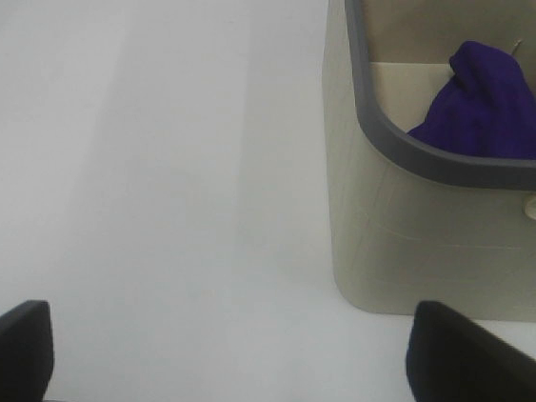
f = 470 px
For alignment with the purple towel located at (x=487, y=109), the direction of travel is right.
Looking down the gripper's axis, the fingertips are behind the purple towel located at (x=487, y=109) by 337 mm.
